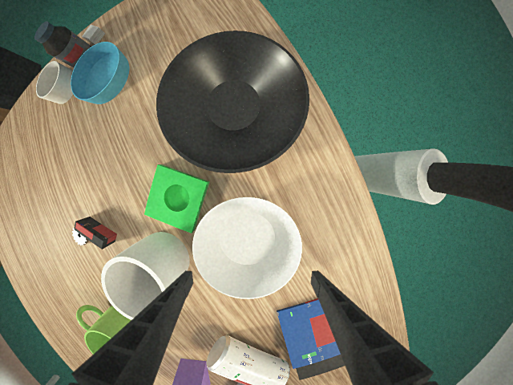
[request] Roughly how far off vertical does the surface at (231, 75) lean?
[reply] Approximately 56 deg
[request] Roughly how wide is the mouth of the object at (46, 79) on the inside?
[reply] Approximately 5.9 cm
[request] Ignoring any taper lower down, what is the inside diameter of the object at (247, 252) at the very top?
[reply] Approximately 12.0 cm
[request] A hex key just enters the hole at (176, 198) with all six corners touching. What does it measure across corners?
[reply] Approximately 3.4 cm
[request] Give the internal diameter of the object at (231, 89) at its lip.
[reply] Approximately 16.9 cm
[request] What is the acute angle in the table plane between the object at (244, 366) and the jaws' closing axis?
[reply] Approximately 36 deg
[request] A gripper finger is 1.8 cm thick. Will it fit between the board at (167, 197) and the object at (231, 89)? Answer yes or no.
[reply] Yes
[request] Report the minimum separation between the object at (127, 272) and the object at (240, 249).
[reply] Approximately 2.1 cm
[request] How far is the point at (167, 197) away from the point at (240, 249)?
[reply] Approximately 11.7 cm
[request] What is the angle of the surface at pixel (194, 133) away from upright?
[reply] Approximately 53 deg
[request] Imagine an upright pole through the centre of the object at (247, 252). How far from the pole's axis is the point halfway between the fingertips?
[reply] Approximately 0.7 cm
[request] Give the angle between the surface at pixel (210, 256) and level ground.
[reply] Approximately 63 deg
